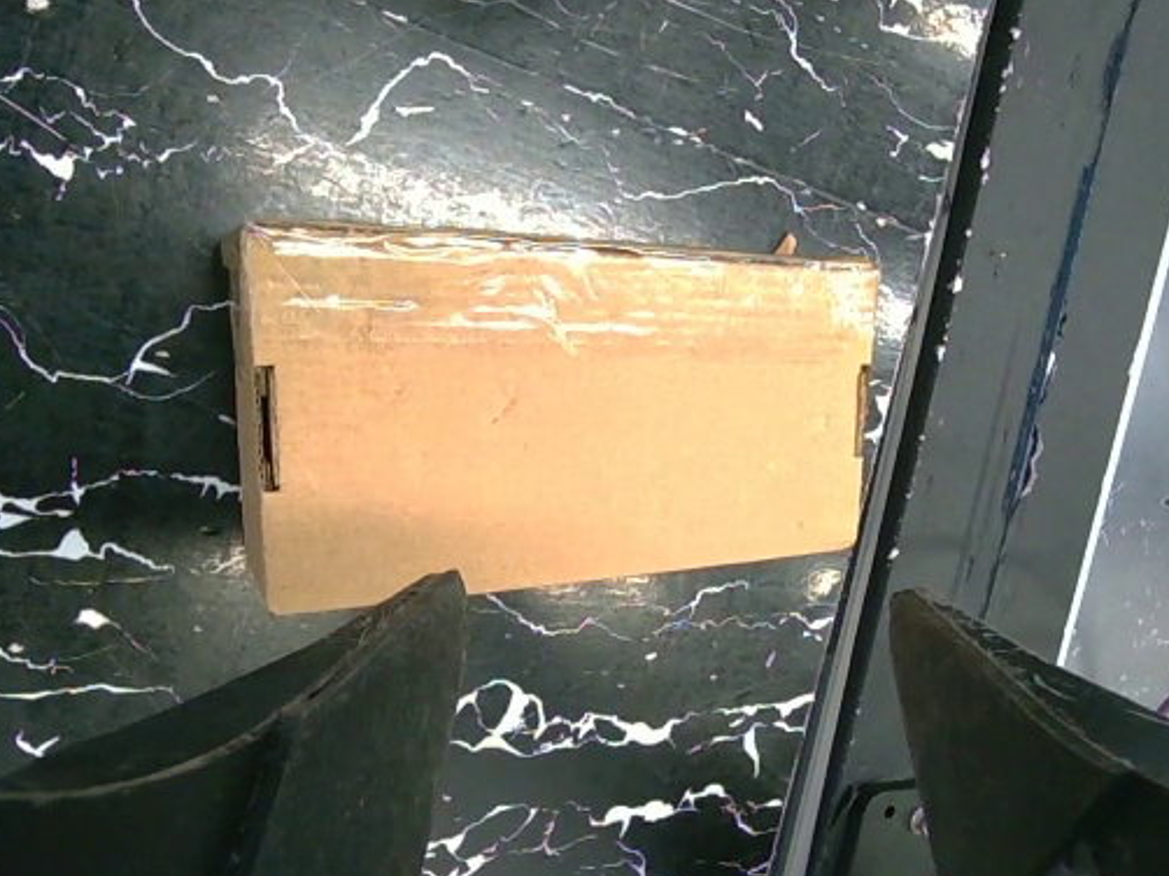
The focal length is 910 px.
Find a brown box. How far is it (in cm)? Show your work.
Position in the image: (518, 411)
Endpoints: (550, 240), (573, 582)
Size in pixels = √((573 - 550)² + (582 - 240)²) = 343 px
True size ≈ 9.3 cm
Distance from the camera = focal length × true size / size in pixels = 910 × 9.3 / 343 = 24.7 cm
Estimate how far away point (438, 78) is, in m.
0.261
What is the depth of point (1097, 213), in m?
0.397
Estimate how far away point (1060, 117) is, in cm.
37.7
